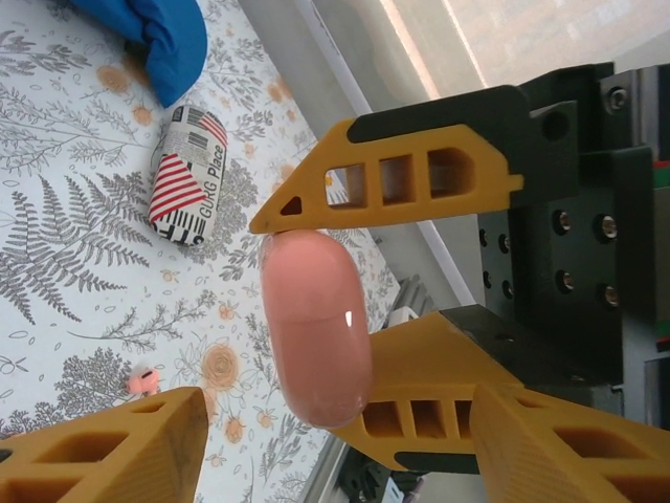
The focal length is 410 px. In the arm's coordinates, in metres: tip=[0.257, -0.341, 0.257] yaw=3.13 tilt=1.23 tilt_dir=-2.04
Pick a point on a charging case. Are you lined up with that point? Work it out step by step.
Charging case: at (314, 324)
Spot straight below the gripper: (338, 405)
Offset right in the image ≈ -0.020 m
Offset up in the image ≈ 0.011 m
Image right, in the arm's axes = (cos(yaw), sin(yaw)) = (cos(3.13), sin(3.13)) = (-1.000, 0.012)
Image up, in the arm's axes = (-sin(yaw), cos(yaw)) = (-0.012, -1.000)
Move = offset right * image right + offset up * image up = -0.020 * (-1.000, 0.012) + 0.011 * (-0.012, -1.000) = (0.020, -0.011) m
Target = tip + move = (0.257, -0.341) + (0.020, -0.011) = (0.277, -0.352) m
Length of the move = sqrt(0.020^2 + (-0.011)^2) = 0.023 m
Lined up (within 0.02 m)? 0.023 >= 0.02, so no
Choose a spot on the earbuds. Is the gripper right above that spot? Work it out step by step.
Earbuds: at (141, 380)
Spot straight below the gripper: (338, 405)
Offset right in the image ≈ 0.067 m (measured parallel to the ground, though from here the point appears left of the landing spot)
Offset up in the image ≈ 0.061 m
Image right, in the arm's axes = (cos(yaw), sin(yaw)) = (cos(3.13), sin(3.13)) = (-1.000, 0.012)
Image up, in the arm's axes = (-sin(yaw), cos(yaw)) = (-0.012, -1.000)
Move = offset right * image right + offset up * image up = 0.067 * (-1.000, 0.012) + 0.061 * (-0.012, -1.000) = (-0.068, -0.060) m
Target = tip + move = (0.257, -0.341) + (-0.068, -0.060) = (0.189, -0.401) m
Length of the move = sqrt((-0.068)^2 + (-0.060)^2) = 0.091 m
Lined up (within 0.02 m)? 0.091 >= 0.02, so no
